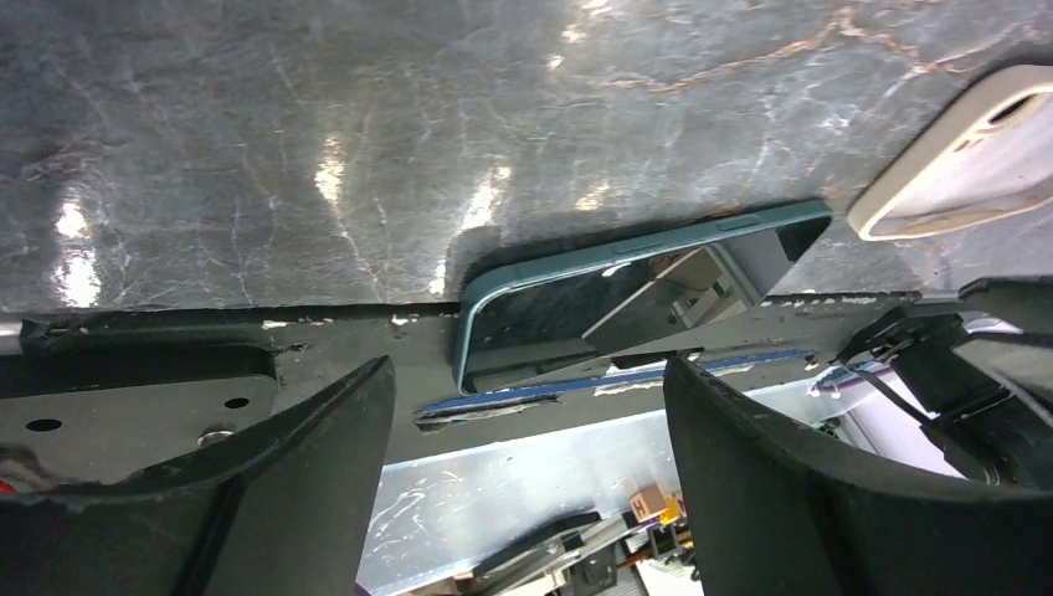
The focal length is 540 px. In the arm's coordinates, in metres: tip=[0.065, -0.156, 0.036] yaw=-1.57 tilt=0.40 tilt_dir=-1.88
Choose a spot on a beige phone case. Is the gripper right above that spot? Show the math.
Beige phone case: pixel (970, 176)
Where the gripper would land: (501, 307)
Gap right in the image ≈ 0.214 m
Gap up in the image ≈ -0.030 m, ignoring height (the point only appears above the landing spot because of the viewpoint)
Image right, in the arm's axes = (cos(yaw), sin(yaw)) = (cos(-1.57), sin(-1.57)) = (0.001, -1.000)
Image up, in the arm's axes = (-sin(yaw), cos(yaw)) = (1.000, 0.001)
Move = gap right * image right + gap up * image up = 0.214 * (0.001, -1.000) + (-0.030) * (1.000, 0.001) = (-0.030, -0.214) m
New position = tip + move = (0.065, -0.156) + (-0.030, -0.214) = (0.035, -0.370) m
Length of the move = sqrt((-0.030)^2 + (-0.214)^2) = 0.216 m
Lined up (within 0.02 m)? 0.216 >= 0.02, so no
